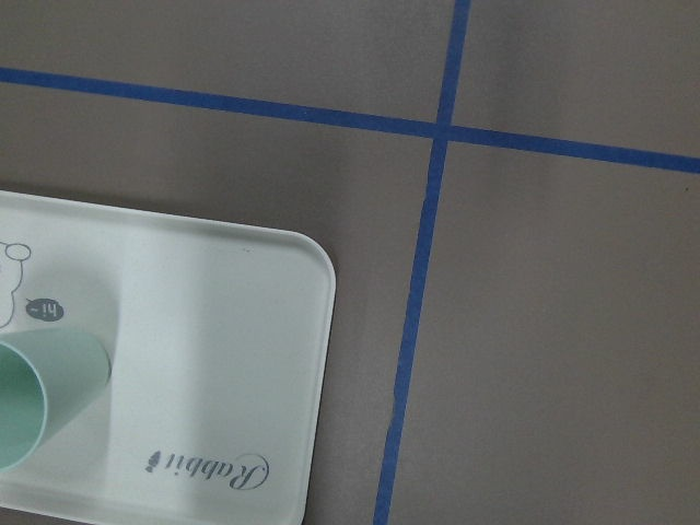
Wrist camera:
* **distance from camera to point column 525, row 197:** 0.336m
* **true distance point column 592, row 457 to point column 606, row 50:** 0.272m
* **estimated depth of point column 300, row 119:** 0.341m
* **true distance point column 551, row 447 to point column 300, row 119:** 0.282m
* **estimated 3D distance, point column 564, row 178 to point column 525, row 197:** 0.028m
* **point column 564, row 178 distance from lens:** 0.334m
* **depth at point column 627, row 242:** 0.335m
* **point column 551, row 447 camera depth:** 0.346m
